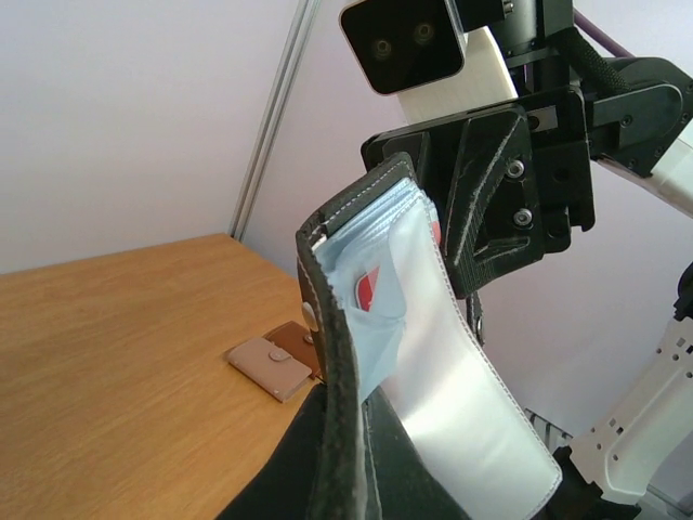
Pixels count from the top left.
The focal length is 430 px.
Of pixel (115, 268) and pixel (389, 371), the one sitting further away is pixel (115, 268).
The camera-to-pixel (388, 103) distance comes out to 31.7 in.
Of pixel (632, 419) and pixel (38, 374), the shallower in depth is pixel (632, 419).
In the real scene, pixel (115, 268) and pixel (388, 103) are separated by 22.5 in, point to point.
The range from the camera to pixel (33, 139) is 21.5 in.
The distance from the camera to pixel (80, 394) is 18.7 in.
